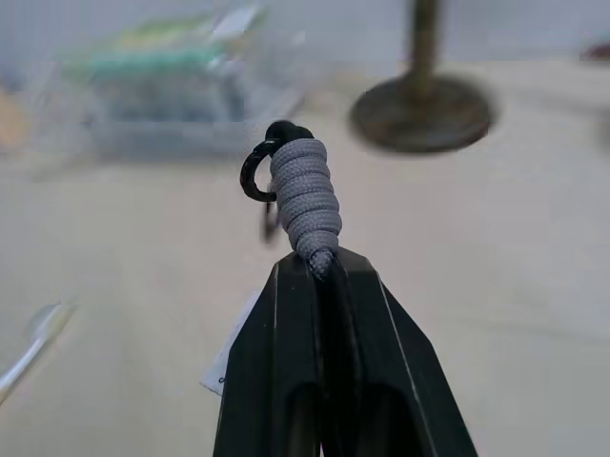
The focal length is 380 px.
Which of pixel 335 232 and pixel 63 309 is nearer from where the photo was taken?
pixel 335 232

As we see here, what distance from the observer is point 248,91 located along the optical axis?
1.242 feet

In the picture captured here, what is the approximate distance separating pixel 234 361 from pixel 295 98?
414mm

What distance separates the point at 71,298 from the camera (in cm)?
30.6

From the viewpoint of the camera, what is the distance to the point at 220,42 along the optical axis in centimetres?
38.4

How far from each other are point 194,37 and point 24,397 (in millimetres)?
365

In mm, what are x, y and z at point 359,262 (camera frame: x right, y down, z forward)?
(13, 7, 81)

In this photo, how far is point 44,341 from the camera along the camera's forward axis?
0.921 feet

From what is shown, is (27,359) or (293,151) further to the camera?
(27,359)

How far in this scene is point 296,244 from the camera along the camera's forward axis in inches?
3.59

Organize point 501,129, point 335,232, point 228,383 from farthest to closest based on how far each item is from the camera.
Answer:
point 501,129, point 335,232, point 228,383

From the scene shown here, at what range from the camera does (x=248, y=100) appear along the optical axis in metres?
0.38

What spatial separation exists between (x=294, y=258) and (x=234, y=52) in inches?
13.42

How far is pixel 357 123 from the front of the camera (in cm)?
41.7

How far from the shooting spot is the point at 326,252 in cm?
8.6

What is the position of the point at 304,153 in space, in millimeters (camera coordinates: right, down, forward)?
(1, -20, 100)

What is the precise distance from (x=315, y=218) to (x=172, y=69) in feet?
1.14
